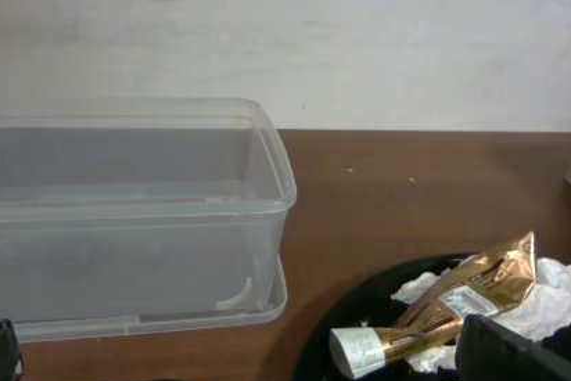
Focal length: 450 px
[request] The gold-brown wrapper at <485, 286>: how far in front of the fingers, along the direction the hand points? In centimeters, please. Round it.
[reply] 17
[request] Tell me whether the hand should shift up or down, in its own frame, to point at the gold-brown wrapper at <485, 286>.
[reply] down
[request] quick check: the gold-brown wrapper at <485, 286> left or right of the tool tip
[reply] right
